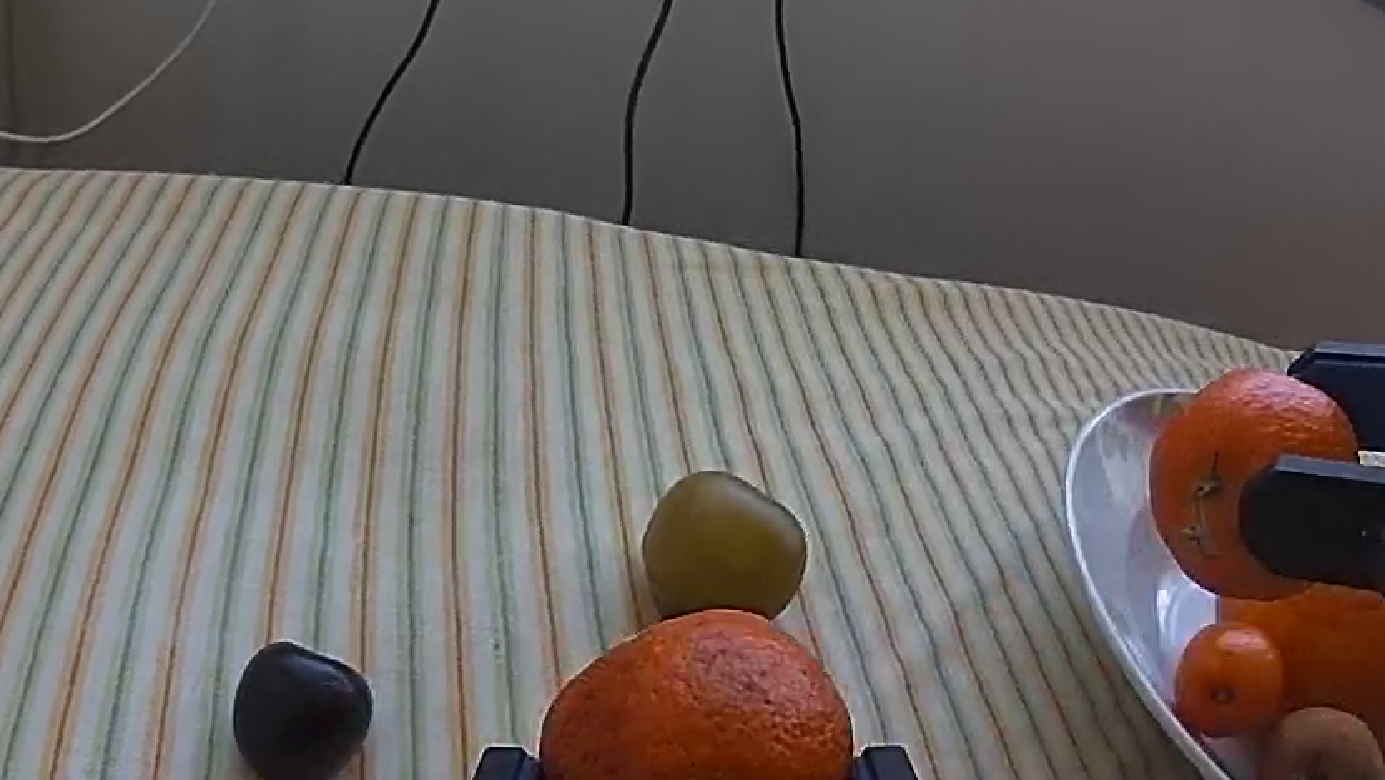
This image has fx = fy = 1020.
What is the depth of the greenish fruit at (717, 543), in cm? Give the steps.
Physical span ≈ 3.2 cm
Edges: (642, 545), (805, 542)
Span in pixels = √((805 − 642)² + (545 − 542)²) = 163 px
Distance = focal length × physical span / span in pixels = 1020 × 3.2 / 163 = 20.0 cm
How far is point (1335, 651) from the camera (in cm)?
18.2
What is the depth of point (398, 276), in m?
0.27
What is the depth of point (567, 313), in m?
0.27
